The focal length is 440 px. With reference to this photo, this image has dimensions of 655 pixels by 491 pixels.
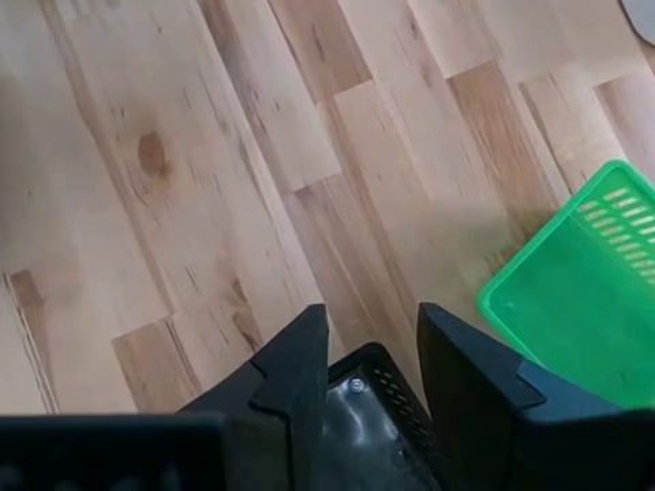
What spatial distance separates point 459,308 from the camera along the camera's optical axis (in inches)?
11.25

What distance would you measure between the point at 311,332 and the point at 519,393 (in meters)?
0.04

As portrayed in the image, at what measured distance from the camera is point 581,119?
29.8 cm

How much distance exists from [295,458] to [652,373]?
0.31 metres

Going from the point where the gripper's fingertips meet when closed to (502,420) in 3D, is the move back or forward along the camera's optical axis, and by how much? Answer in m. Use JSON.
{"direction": "back", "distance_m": 0.045}

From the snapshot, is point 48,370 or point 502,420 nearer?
point 502,420

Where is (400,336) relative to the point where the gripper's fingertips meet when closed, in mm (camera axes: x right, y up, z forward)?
(34, -39, 175)

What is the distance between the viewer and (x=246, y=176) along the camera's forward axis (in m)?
0.29

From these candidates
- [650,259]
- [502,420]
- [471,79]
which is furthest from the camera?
[471,79]

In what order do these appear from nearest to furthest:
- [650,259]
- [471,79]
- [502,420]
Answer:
[502,420] < [650,259] < [471,79]

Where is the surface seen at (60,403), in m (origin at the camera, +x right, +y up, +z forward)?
(-0.166, -0.098, 0.276)

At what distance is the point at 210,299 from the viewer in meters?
0.28

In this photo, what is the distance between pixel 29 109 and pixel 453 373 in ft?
1.07

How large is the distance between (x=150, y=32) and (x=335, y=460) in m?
0.30

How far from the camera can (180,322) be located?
28.2 centimetres

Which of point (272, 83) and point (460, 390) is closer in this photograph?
point (460, 390)

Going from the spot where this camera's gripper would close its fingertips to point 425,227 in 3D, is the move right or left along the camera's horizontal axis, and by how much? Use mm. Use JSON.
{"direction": "right", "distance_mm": 52}

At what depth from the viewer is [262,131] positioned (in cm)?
29.4

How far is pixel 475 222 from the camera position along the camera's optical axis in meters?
0.29

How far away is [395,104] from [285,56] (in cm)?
8.0

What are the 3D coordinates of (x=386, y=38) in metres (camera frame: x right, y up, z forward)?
(0.041, 0.142, 0.302)

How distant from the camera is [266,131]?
0.29 metres

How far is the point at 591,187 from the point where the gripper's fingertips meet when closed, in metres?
0.19

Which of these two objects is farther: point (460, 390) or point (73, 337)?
point (73, 337)

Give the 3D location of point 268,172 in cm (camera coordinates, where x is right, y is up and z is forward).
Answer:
(-3.9, 4.8, 29.2)

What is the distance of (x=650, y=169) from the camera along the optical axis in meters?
0.29

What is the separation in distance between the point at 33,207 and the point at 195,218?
10.5 centimetres
